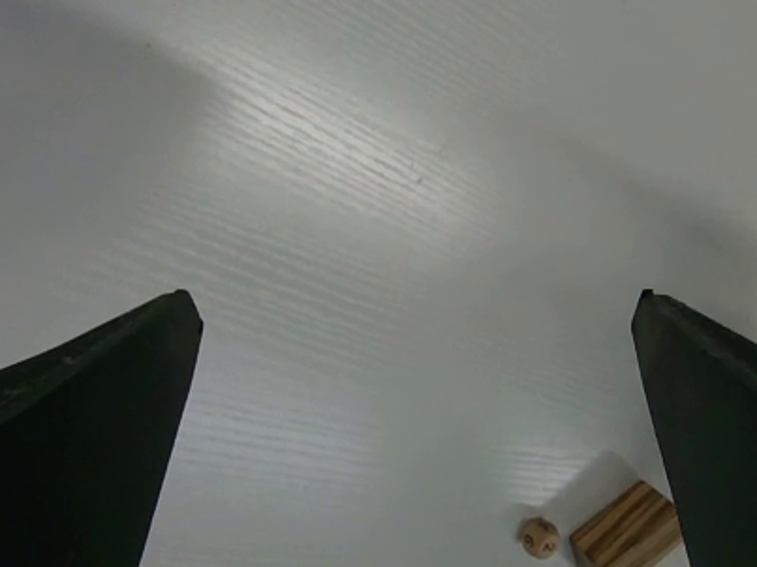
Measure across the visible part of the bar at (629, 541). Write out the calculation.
Physical span ~ 4.2 cm
Edges: (601, 509), (652, 566)
Span in pixels = sqrt((652 - 601)**2 + (566 - 509)**2) = 76 px
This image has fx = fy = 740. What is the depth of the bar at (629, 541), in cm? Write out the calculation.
Distance from the camera = focal length * physical span / span in pixels = 740 * 4.2 / 76 = 40.9 cm
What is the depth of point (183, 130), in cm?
25.4
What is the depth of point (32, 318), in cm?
24.4
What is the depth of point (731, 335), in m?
0.114
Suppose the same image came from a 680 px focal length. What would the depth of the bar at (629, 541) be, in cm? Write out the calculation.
Distance from the camera = focal length * physical span / span in pixels = 680 * 4.2 / 76 = 37.6 cm
